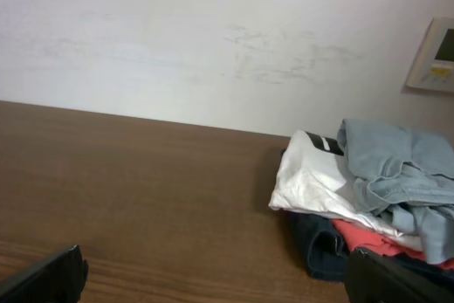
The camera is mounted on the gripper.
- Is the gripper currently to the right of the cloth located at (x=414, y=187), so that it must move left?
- Nope
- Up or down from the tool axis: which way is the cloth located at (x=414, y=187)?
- Down
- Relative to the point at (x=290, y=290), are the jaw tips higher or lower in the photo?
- Higher
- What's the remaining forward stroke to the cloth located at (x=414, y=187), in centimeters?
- Roughly 17.8 cm
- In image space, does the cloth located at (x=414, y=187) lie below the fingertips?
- Nope
